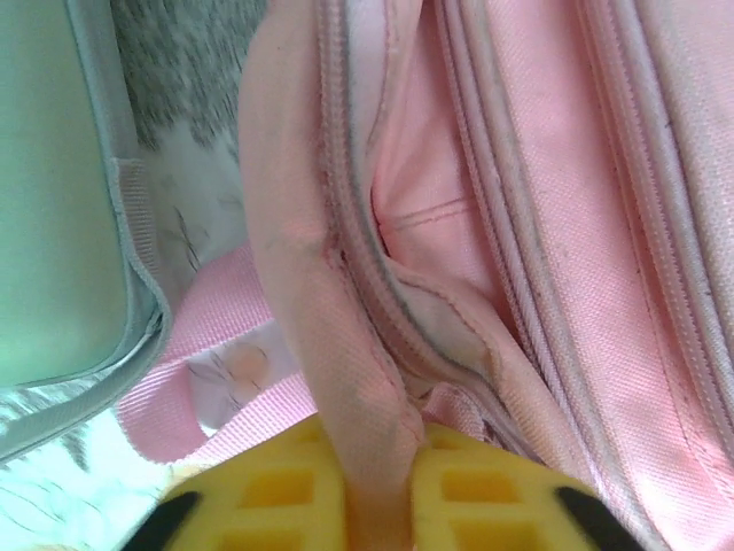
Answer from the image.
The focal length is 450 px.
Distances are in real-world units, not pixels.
The distance from pixel (173, 409) to pixel (466, 510) is 4.0 inches.
The distance from pixel (361, 522) to pixel (465, 464) is 0.7 inches.
The distance from pixel (138, 433) to pixel (247, 526) is 3.7 inches.
The z-distance from the camera to pixel (465, 464) is 2.8 inches.
The front-to-back separation from pixel (247, 526) back to pixel (173, 409) is 2.8 inches.
